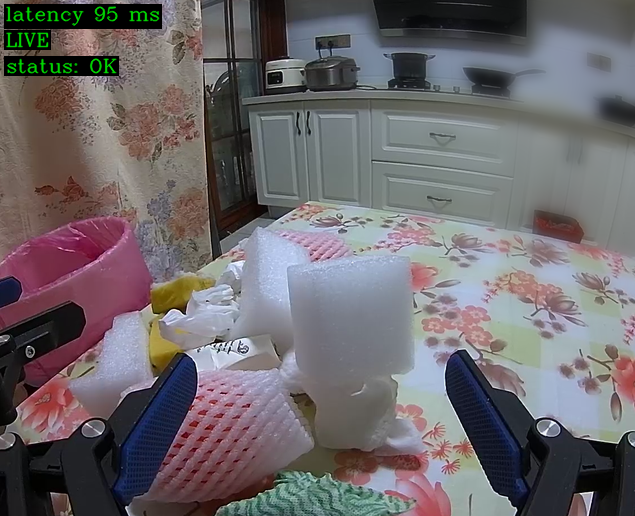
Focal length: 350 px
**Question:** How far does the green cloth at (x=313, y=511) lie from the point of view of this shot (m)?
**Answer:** That's 0.14 m.

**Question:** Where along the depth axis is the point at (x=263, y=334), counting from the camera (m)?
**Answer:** I'd say 0.25 m.

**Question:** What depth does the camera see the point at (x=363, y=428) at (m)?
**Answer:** Looks like 0.19 m.

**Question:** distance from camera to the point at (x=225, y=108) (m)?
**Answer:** About 2.05 m.

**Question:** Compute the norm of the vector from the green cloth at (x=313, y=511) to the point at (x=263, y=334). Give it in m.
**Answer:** It comes to 0.13 m.

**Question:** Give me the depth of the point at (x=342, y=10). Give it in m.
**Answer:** Around 1.89 m.

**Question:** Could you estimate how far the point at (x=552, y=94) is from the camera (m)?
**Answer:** Around 1.54 m.

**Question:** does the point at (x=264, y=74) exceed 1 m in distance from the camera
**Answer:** Yes.

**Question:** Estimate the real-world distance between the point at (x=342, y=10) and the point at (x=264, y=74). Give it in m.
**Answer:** I get 0.70 m.

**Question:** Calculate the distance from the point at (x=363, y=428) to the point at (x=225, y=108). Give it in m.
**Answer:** It comes to 2.24 m.

